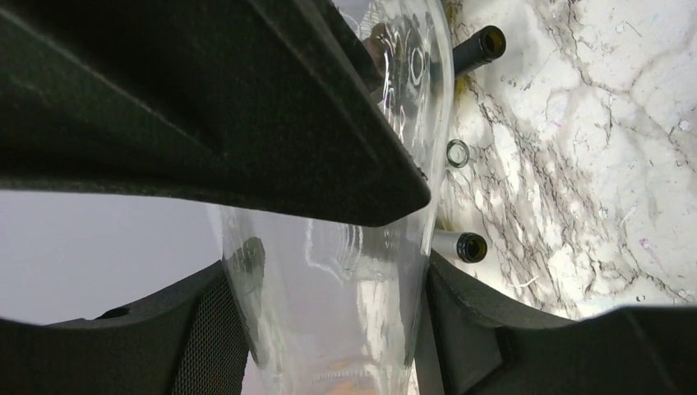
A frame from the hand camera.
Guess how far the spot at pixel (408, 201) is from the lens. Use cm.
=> Approximately 7 centimeters.
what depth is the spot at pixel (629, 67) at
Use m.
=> Approximately 0.24 meters.
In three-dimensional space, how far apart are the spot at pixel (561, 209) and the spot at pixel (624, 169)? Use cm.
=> Approximately 6 centimeters.
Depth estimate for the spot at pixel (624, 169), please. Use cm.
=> Approximately 24 centimeters.
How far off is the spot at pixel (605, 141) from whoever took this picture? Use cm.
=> Approximately 26 centimeters.
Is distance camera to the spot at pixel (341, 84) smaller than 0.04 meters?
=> No.
